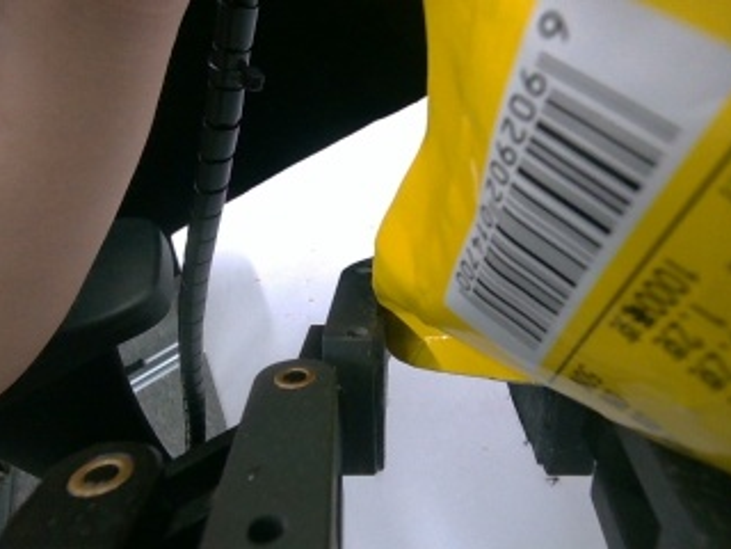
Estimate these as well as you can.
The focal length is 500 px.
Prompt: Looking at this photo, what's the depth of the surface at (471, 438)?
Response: From where the picture was taken, the surface at (471, 438) is about 20.9 cm away.

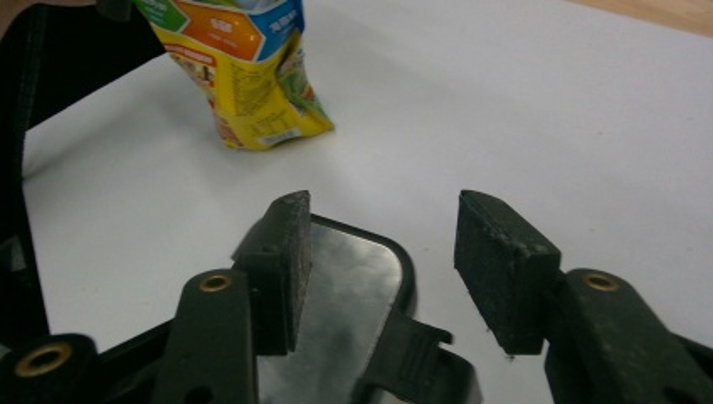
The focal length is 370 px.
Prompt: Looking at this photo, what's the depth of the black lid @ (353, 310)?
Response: From where the picture was taken, the black lid @ (353, 310) is about 12.7 cm away.

